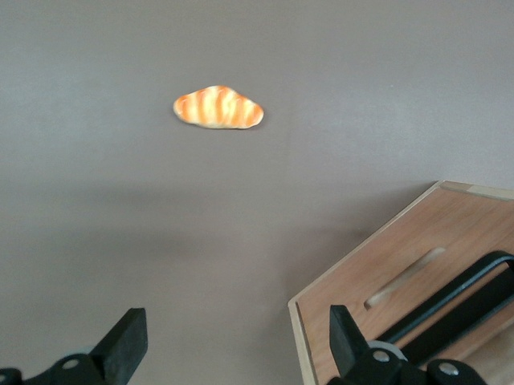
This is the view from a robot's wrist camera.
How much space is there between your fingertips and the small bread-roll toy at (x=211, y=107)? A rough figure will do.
0.37 m
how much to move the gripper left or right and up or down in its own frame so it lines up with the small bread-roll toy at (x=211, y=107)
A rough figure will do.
left by 0.06 m, up by 0.13 m
